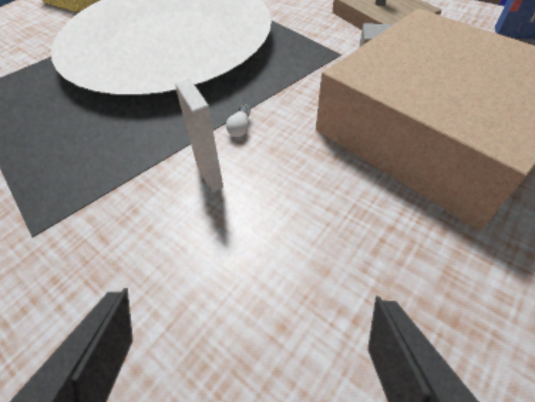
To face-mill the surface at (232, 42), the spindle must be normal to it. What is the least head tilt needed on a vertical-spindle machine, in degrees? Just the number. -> 17
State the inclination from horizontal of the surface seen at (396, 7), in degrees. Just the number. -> 0
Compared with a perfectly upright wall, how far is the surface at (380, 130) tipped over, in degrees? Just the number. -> 0
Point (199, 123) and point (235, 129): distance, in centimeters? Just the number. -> 8.7
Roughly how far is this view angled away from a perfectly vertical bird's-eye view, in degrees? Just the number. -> 36
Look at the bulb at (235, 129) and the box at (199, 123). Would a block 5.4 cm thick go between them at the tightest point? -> no
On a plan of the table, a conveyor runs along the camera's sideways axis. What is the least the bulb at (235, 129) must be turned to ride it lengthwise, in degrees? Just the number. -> 73
